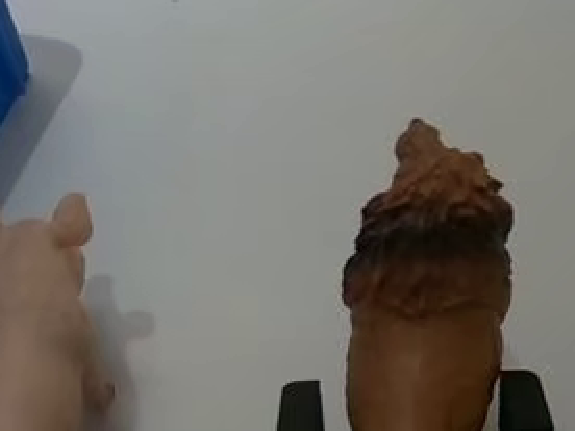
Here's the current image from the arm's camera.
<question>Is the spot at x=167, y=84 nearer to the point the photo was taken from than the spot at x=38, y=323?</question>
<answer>No.</answer>
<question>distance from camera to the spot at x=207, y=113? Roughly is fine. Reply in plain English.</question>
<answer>Measured from the camera, the spot at x=207, y=113 is 0.27 m away.</answer>
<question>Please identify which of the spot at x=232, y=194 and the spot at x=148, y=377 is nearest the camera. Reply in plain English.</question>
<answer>In the depth comparison of the spot at x=232, y=194 and the spot at x=148, y=377, the closer one is the spot at x=148, y=377.</answer>
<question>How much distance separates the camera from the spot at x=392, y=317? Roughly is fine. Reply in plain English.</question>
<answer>The distance from the camera to the spot at x=392, y=317 is 0.15 m.</answer>
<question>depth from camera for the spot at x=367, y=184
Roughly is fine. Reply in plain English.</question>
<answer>From the look of it, the spot at x=367, y=184 is 0.25 m from the camera.</answer>
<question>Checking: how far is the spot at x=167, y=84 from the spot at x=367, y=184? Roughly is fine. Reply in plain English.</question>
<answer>As the crow flies, the spot at x=167, y=84 to the spot at x=367, y=184 is 0.08 m.</answer>
